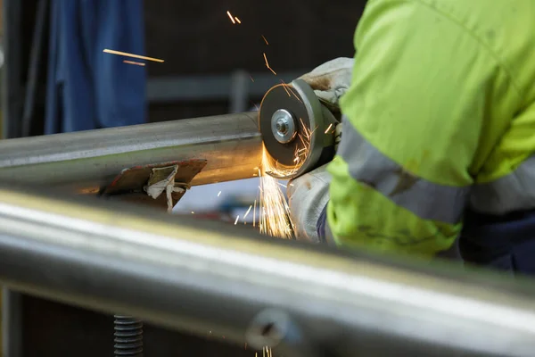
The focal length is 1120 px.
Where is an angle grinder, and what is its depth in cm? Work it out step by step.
Position in the image: (296, 129)
Edge pixels: (292, 82), (300, 175)
Size in the image = sqrt((300 - 292)^2 + (175 - 82)^2) = 93 px
True size ≈ 13.5 cm
Distance = focal length * true size / size in the image = 1120 * 13.5 / 93 = 162.6 cm
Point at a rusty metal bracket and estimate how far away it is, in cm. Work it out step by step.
Position in the image: (151, 177)
Edge pixels: (101, 195), (205, 165)
Size in the image = sqrt((205 - 101)^2 + (195 - 165)^2) = 108 px
True size ≈ 15.1 cm
Distance = focal length * true size / size in the image = 1120 * 15.1 / 108 = 156.6 cm
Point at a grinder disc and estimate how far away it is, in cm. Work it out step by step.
Position in the image: (301, 119)
Edge pixels: (292, 82), (293, 166)
Size in the image = sqrt((293 - 292)^2 + (166 - 82)^2) = 84 px
True size ≈ 12.2 cm
Distance = focal length * true size / size in the image = 1120 * 12.2 / 84 = 162.7 cm
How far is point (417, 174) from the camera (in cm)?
134.1
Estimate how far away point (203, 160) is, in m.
1.591
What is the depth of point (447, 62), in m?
1.302
